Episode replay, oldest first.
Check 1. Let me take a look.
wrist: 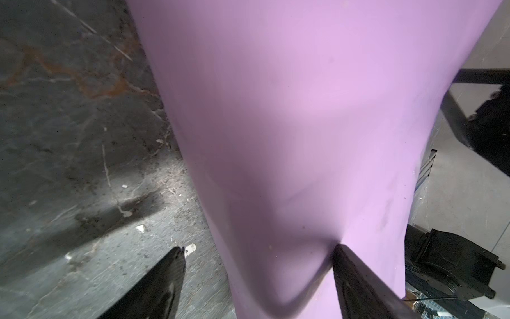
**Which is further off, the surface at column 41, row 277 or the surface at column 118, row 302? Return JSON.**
{"value": "surface at column 41, row 277"}

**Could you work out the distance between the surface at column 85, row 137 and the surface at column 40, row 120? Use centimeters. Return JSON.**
{"value_cm": 1.4}

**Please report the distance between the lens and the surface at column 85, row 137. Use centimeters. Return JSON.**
{"value_cm": 8.3}

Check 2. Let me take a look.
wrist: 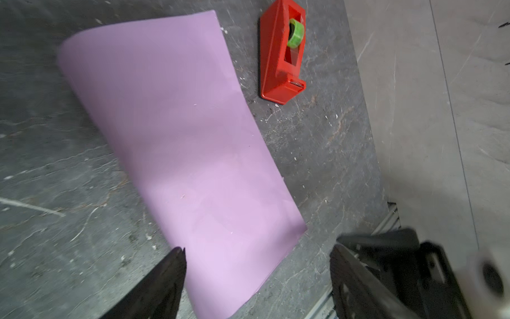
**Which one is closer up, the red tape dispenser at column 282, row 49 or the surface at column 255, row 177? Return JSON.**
{"value": "surface at column 255, row 177"}

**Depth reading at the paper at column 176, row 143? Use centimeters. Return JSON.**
{"value_cm": 17.4}

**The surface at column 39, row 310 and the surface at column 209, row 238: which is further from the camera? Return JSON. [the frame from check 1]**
{"value": "surface at column 209, row 238"}

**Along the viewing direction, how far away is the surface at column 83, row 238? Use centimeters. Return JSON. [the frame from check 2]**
{"value_cm": 19.5}

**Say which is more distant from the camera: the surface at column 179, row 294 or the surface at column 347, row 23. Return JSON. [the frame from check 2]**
{"value": "surface at column 347, row 23"}

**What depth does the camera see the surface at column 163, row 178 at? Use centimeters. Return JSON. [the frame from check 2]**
{"value_cm": 16.8}

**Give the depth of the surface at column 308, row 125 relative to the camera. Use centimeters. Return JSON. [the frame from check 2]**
{"value_cm": 41.1}

